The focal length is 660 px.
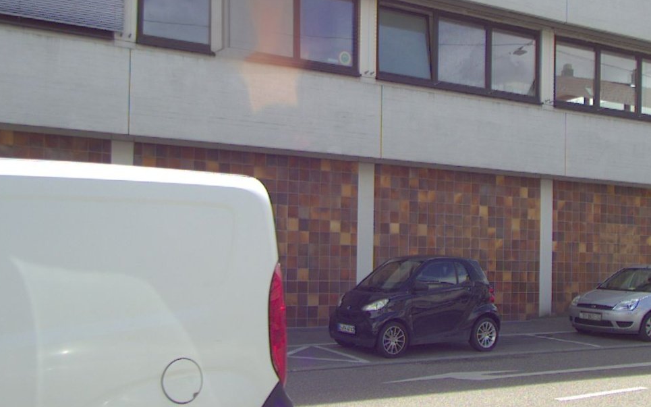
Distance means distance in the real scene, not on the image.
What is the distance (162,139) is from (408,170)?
5674 mm

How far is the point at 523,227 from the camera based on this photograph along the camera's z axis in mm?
16720

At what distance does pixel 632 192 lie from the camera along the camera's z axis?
18.5 m

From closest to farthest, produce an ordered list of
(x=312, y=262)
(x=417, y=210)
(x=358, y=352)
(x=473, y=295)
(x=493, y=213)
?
(x=312, y=262) → (x=358, y=352) → (x=473, y=295) → (x=417, y=210) → (x=493, y=213)

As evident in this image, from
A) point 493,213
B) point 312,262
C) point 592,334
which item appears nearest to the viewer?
point 312,262

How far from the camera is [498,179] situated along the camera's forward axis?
648 inches

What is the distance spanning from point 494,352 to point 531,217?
7.09 meters

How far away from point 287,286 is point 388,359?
7066 millimetres

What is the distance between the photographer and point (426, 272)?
11943mm

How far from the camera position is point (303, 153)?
1408cm

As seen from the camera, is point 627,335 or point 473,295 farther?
point 627,335

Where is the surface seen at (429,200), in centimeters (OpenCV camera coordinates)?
(239, -5, 1543)

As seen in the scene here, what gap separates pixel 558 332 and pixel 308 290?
11369 millimetres

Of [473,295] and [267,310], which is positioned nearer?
[267,310]

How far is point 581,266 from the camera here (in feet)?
57.6

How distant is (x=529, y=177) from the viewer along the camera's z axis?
1687cm

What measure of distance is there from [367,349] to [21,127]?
7.03 meters

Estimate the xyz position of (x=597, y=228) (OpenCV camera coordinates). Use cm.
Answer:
(718, 65, 1783)

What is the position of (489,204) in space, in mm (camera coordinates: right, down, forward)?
(3953, 45, 16216)

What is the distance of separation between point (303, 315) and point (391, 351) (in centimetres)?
749

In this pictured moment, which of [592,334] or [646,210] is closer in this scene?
[592,334]

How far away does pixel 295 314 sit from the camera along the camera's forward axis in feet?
9.81

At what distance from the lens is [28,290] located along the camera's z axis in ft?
7.90
